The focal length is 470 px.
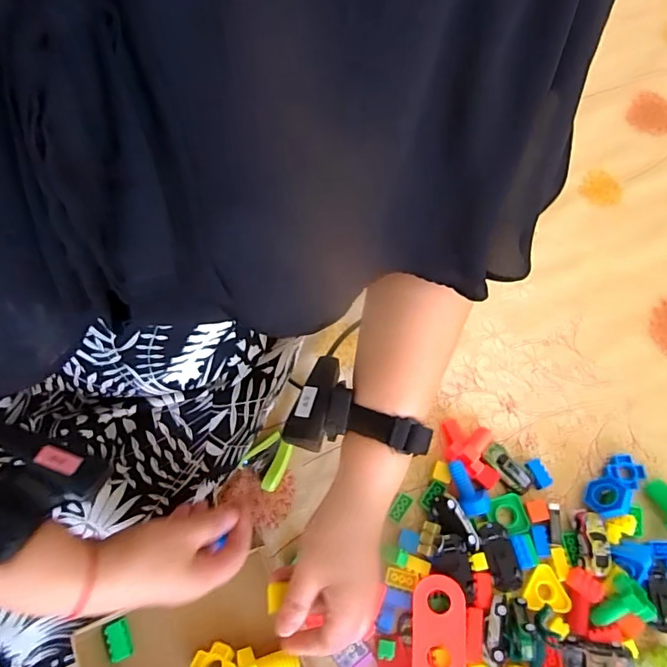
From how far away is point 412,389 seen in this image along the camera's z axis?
1.094 feet

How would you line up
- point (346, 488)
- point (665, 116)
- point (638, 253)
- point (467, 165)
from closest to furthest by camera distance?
point (467, 165) → point (346, 488) → point (638, 253) → point (665, 116)

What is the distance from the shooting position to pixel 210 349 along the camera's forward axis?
0.380 m

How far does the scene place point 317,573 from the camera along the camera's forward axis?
333 mm

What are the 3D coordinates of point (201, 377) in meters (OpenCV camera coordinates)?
(-0.110, 0.040, 0.398)

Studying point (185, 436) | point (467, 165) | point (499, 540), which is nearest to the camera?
point (467, 165)

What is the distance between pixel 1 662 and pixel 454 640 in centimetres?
39.4

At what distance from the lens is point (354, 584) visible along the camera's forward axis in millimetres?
330

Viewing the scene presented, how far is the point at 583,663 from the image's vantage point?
0.416 meters

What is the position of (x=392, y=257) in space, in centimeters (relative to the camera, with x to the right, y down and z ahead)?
(3.4, -4.1, 27.5)

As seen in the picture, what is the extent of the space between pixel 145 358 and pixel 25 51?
0.241 metres

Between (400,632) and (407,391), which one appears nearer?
(407,391)

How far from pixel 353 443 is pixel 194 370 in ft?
0.477

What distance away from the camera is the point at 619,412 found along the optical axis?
1.822 feet

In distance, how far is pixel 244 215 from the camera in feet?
0.694

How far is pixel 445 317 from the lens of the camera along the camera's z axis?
1.106ft

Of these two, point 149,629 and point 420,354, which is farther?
point 149,629

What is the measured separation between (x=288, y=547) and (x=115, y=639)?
175 millimetres

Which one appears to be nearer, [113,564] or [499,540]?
[113,564]

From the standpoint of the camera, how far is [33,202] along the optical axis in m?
0.172

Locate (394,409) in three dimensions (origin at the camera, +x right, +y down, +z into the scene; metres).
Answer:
(0.044, 0.057, 0.334)

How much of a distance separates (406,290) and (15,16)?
0.842 feet

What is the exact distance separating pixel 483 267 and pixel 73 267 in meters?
0.216
